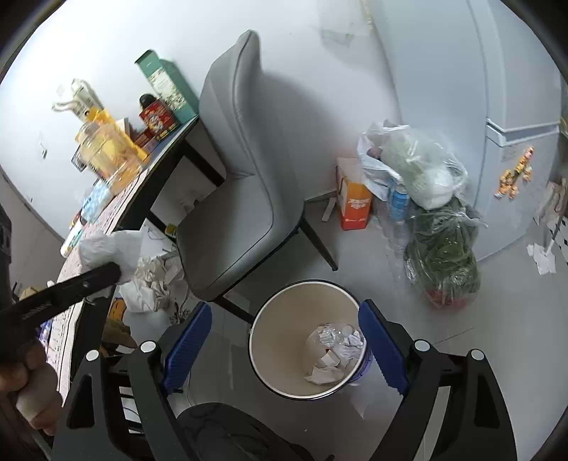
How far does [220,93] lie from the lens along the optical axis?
571 mm

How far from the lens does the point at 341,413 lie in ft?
1.857

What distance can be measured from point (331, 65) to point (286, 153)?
462mm

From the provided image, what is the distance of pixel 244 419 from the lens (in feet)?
0.919

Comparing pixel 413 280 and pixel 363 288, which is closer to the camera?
pixel 413 280

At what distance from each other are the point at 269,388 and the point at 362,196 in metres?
0.735

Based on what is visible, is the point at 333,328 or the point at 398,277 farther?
the point at 398,277

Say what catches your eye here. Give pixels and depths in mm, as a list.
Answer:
- trash bin (284, 308): 490 mm

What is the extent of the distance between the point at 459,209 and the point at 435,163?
141 mm

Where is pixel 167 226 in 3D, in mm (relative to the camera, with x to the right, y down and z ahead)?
(-658, -94, 1106)

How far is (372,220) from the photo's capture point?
97.1cm

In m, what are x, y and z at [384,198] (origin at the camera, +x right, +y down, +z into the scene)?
(0.365, -0.163, 0.721)

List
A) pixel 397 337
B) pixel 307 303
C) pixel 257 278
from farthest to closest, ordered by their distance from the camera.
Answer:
pixel 257 278 → pixel 307 303 → pixel 397 337

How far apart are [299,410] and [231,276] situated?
56.5 cm

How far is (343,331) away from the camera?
54.6cm

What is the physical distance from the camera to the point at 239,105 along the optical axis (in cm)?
34.5

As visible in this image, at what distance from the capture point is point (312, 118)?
767 mm

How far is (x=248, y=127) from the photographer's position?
0.377 metres
